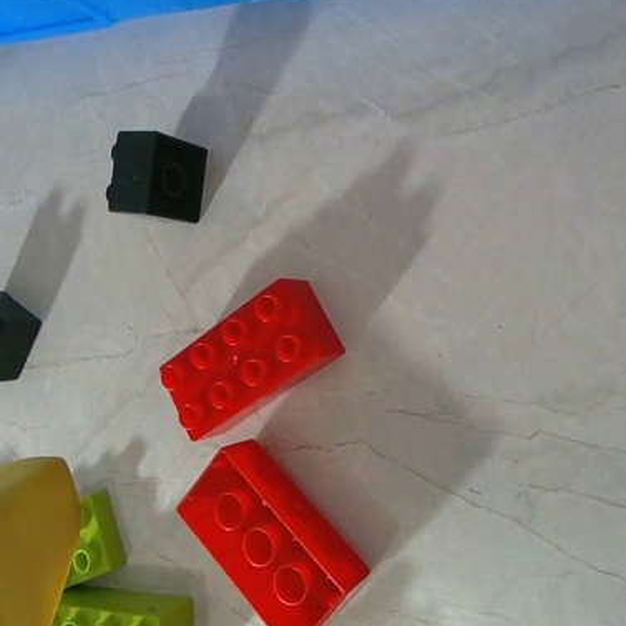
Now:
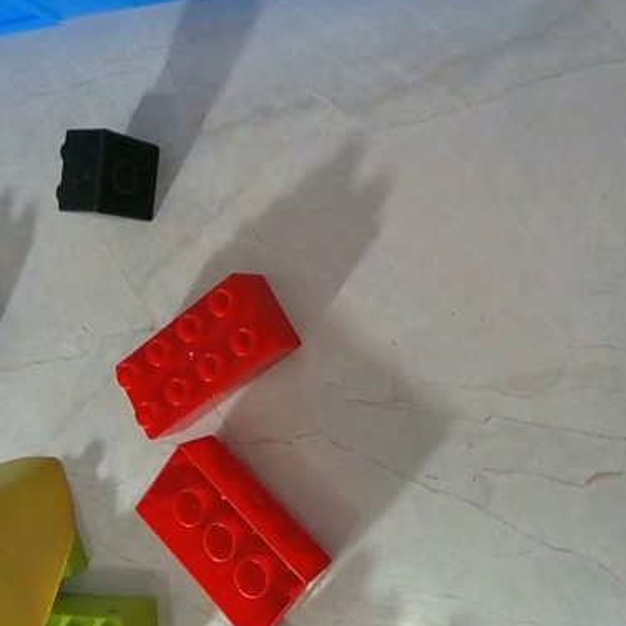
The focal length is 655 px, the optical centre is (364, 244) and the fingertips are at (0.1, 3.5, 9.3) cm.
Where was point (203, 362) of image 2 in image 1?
[247, 367]
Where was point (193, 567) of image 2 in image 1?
[231, 570]
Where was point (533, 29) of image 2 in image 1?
[592, 38]
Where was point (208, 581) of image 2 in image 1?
[246, 585]
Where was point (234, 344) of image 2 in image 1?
[279, 350]
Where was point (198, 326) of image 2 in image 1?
[243, 330]
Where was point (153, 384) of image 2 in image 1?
[197, 386]
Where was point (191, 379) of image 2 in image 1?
[235, 383]
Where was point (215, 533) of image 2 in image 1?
[254, 538]
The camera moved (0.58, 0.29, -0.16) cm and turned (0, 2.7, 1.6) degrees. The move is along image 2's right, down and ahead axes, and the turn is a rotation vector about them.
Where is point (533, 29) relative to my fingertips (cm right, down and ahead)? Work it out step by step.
Same point in image 1: (592, 38)
Lens distortion: small
Without the rotation = (592, 38) rotated by (0, -2.7, -1.6) degrees = (552, 35)
Disparity in x = 552 - 533 = 19 px
Pixels from centre = 552 - 364 = 188 px
Depth = (focal length * move right - pixels from centre * move ahead) / disparity = (655 * 0.58 - 188 * (-0.16)) / 19 = (379.9 - (-30.08)) / 19 = 409.98 / 19 = 21.6 cm
Right of the camera = (x - centre x) * depth / focal length = (533 - 364) * 21.6 / 655 = 5.6 cm
Down from the camera = (y - centre y) * depth / focal length = (29 - 244) * 21.6 / 655 = -7.1 cm
Offset = (right, down, depth) - fingertips = (5.6, -7.1, 21.6) - (0.1, 3.5, 9.3) = (5.5, -10.6, 12.3) cm
Is that point where the fingertips would close? no
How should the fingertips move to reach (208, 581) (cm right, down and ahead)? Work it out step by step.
Same point in image 1: (246, 585)
Lens distortion: small
Without the rotation = (246, 585) rotated by (0, -2.7, -1.6) degrees = (224, 592)
Disparity in x = 224 - 208 = 16 px
Pixels from centre = 224 - 364 = -140 px
Depth = (focal length * move right - pixels from centre * move ahead) / disparity = (655 * 0.58 - (-140) * (-0.16)) / 16 = (379.9 - 22.4) / 16 = 357.5 / 16 = 22.3 cm
Right of the camera ~ -5.4 cm
Down from the camera ~ 11.6 cm
Offset = (right, down, depth) - fingertips = (-5.4, 11.6, 22.3) - (0.1, 3.5, 9.3) = (-5.5, 8.1, 13.0) cm
Is that point where the fingertips would close? no
